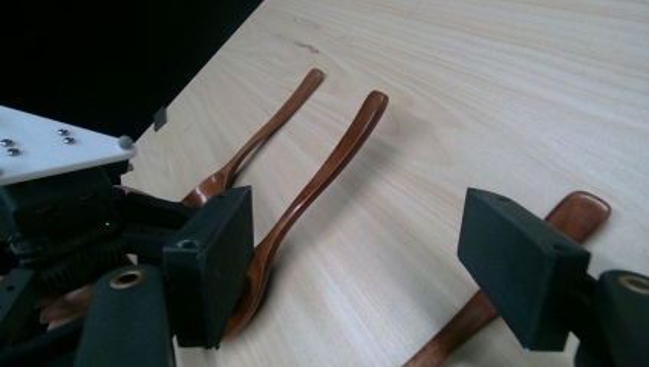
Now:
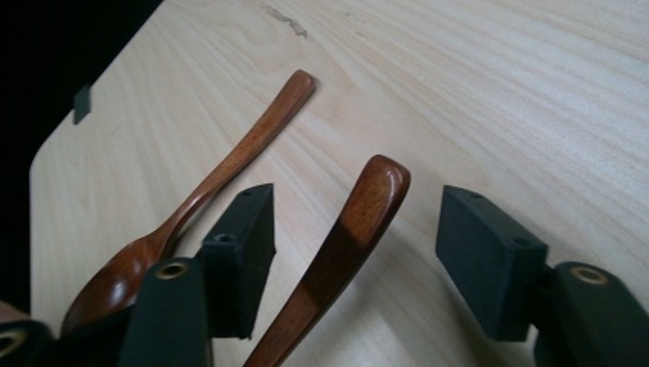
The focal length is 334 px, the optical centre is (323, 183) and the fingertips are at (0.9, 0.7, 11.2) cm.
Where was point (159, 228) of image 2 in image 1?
[223, 167]
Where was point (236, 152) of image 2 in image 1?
[274, 118]
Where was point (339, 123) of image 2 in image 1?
[338, 93]
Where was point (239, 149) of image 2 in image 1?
[276, 116]
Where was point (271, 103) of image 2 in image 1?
[296, 90]
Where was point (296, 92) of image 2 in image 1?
[311, 80]
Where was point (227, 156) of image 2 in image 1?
[268, 122]
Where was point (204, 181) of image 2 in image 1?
[253, 136]
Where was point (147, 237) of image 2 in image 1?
[215, 173]
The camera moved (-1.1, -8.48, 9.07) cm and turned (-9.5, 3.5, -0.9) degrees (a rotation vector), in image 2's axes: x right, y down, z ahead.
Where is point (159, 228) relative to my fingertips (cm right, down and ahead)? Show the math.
Match in image 1: (223, 167)
Lens distortion: small
Corrected for the turn = (223, 167) rotated by (9.5, -3.5, 0.9) degrees = (198, 108)
Parallax in y = 108 - 228 = -120 px
Pixels from centre = 108 - 183 = -75 px
Depth = (focal length · move down - pixels from centre · move ahead) / parallax = (334 · (-8.48) - (-75) · 9.07) / (-120) = (-2832.32 - (-680.25)) / (-120) = -2152.07 / (-120) = 17.9 cm
Right of the camera = (x - centre x) · depth / focal length = (159 - 323) · 17.9 / 334 = -8.8 cm
Down from the camera = (y - centre y) · depth / focal length = (228 - 183) · 17.9 / 334 = 2.4 cm
From the fingertips = (right, down, depth) - fingertips = (-8.8, 2.4, 17.9) - (0.9, 0.7, 11.2) = (-9.7, 1.7, 6.7) cm
Between the fingers? no
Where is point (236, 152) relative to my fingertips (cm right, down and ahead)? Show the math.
Match in image 1: (274, 118)
Lens distortion: small
Corrected for the turn = (274, 118) rotated by (9.5, -3.5, 0.9) degrees = (252, 56)
Parallax in y = 56 - 152 = -96 px
Pixels from centre = 56 - 183 = -127 px
Depth = (focal length · move down - pixels from centre · move ahead) / parallax = (334 · (-8.48) - (-127) · 9.07) / (-96) = (-2832.32 - (-1151.89)) / (-96) = -1680.43 / (-96) = 17.5 cm
Right of the camera = (x - centre x) · depth / focal length = (236 - 323) · 17.5 / 334 = -4.6 cm
Down from the camera = (y - centre y) · depth / focal length = (152 - 183) · 17.5 / 334 = -1.6 cm
From the fingertips = (right, down, depth) - fingertips = (-4.6, -1.6, 17.5) - (0.9, 0.7, 11.2) = (-5.5, -2.3, 6.3) cm
Between the fingers? no
